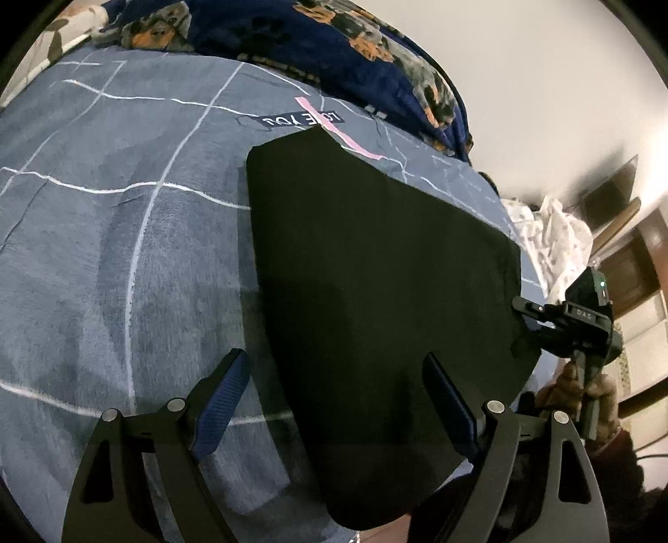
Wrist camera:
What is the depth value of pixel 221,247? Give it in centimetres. The depth is 13.1cm.
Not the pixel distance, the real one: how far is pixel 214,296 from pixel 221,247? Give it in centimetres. About 2.9cm apart.
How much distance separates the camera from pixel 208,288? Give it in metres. Estimated at 0.118m.
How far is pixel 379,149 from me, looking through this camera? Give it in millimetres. It's roughly 302mm from the lens.
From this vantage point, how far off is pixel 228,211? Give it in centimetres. 14.3cm from the camera.
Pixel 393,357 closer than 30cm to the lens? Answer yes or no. yes
